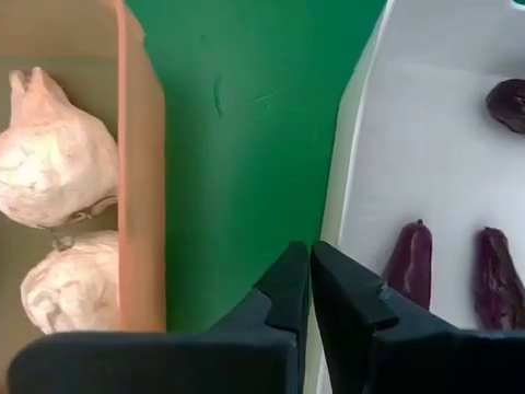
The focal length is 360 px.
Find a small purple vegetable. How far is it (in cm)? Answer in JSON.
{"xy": [505, 308], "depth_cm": 14.5}
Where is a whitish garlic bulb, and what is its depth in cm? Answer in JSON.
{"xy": [48, 163], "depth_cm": 11.5}
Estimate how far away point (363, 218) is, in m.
0.15
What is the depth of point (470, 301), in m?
0.16
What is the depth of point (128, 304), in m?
0.10
